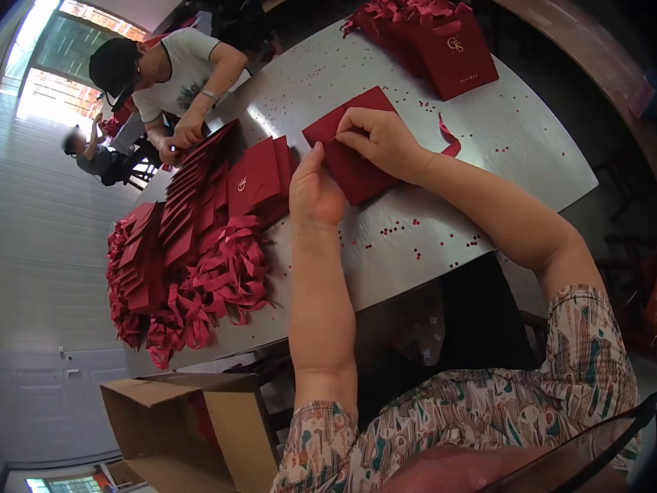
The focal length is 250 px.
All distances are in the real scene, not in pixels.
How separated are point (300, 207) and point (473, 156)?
27.0cm

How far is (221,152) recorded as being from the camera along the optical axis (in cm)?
53.6

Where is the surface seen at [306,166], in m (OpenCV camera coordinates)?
(-0.028, -0.103, 0.315)

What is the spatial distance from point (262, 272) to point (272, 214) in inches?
4.24

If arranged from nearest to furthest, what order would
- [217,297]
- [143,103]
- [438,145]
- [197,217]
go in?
[438,145] → [217,297] → [197,217] → [143,103]

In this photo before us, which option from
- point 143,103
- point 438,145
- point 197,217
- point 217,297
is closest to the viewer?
point 438,145

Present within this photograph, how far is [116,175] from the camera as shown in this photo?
4.785ft

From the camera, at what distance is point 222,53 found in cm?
51.4

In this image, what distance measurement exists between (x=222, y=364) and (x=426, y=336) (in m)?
1.207

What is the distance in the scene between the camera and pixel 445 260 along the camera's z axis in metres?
0.324

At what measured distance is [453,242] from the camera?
322 mm

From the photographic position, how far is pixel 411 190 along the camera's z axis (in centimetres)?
35.7

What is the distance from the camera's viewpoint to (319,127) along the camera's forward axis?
316 mm

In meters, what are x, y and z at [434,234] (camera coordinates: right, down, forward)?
(0.150, -0.018, 0.335)

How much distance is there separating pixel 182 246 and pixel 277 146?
0.931ft

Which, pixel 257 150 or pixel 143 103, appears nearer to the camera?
pixel 257 150

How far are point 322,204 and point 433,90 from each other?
0.969ft

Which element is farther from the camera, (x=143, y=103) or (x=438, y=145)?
(x=143, y=103)

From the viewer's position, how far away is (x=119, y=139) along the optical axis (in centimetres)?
116.5

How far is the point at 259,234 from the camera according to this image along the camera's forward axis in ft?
1.488

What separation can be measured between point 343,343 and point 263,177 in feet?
1.015

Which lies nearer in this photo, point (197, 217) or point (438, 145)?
point (438, 145)

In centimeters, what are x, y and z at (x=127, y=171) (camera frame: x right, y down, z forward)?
(-169.1, -67.7, 157.3)
